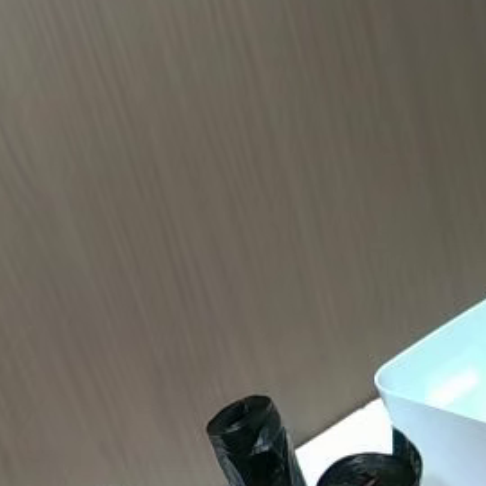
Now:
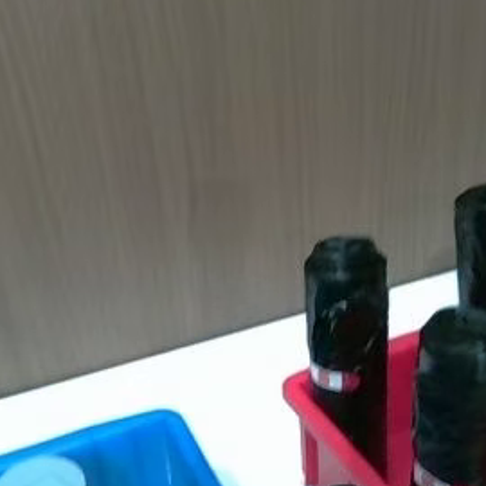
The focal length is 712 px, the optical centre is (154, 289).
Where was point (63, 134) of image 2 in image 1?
out of view
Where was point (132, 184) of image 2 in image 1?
out of view
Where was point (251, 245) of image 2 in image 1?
out of view
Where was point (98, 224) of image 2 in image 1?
out of view
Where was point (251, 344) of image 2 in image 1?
out of view
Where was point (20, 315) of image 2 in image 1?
out of view
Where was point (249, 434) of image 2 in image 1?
out of view
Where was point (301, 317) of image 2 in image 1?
out of view
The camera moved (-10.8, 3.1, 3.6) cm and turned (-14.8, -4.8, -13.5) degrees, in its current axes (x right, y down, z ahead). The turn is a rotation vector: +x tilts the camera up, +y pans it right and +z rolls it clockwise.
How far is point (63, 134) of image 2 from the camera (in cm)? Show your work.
In image 1: out of view, so can't triangulate
Depth by eye ≈ 48.8 cm
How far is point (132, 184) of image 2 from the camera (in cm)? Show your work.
In image 1: out of view, so can't triangulate
Depth by eye ≈ 52.0 cm
